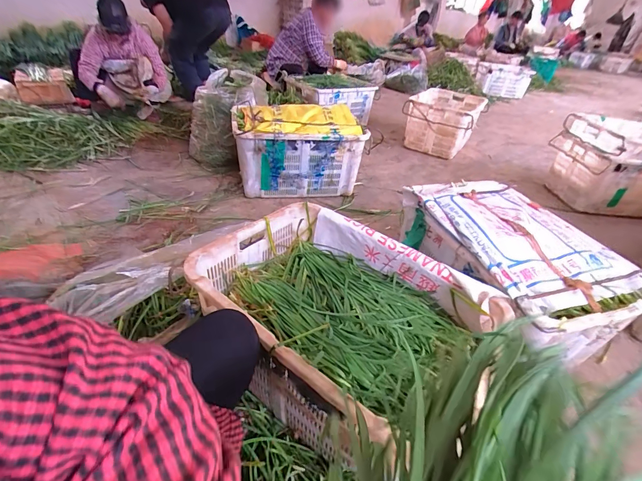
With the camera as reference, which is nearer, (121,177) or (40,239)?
(40,239)

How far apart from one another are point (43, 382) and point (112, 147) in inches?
79.76

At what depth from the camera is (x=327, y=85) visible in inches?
101.75

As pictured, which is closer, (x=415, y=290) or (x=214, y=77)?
(x=415, y=290)

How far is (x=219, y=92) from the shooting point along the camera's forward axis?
1.815m

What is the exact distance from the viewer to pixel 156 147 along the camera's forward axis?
1.989 meters

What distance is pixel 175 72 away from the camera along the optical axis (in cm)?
232.1

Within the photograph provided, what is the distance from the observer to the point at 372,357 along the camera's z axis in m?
0.718

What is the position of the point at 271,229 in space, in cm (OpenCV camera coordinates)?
(-14.7, -3.4, 98.9)

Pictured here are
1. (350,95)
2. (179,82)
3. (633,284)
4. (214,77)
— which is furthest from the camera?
(350,95)

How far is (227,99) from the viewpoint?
1.775 meters

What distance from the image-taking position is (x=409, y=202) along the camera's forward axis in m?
1.132

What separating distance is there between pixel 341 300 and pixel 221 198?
1.019m

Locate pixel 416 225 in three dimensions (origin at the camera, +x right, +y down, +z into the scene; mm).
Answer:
(327, -50, 1131)

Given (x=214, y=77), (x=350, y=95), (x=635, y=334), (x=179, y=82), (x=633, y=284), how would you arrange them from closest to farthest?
(x=633, y=284), (x=635, y=334), (x=214, y=77), (x=179, y=82), (x=350, y=95)

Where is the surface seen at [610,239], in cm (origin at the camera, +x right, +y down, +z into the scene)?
(166.2, -0.7, 190.3)

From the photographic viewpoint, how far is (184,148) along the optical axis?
1962mm

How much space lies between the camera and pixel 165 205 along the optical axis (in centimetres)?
151.8

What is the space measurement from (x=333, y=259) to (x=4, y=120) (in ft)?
5.986

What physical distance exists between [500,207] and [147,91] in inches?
82.37

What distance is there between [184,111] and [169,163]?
1.751ft

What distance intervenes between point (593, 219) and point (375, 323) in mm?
1993
